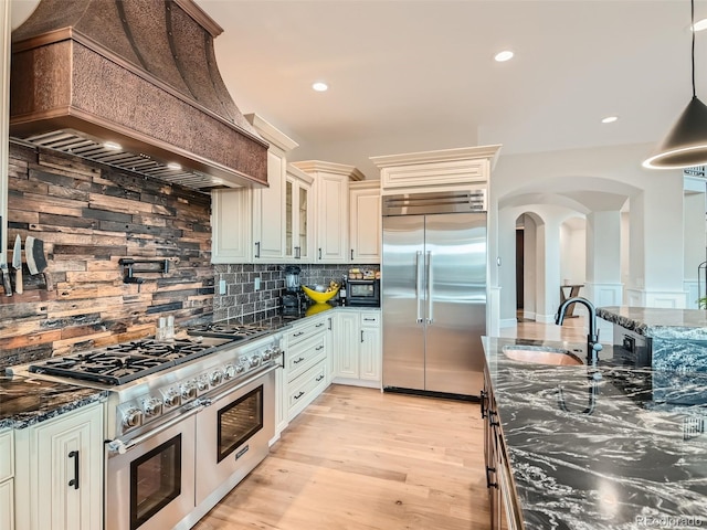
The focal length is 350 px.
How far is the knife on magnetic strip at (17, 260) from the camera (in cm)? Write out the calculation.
Edge pixels: (16, 235), (19, 294)
Real size ~ 27.2 cm
Apparent size = sqrt((19 - 16)**2 + (294 - 235)**2) = 59 px
Distance = focal length * real size / apparent size = 350 * 27.2 / 59 = 161.4 cm
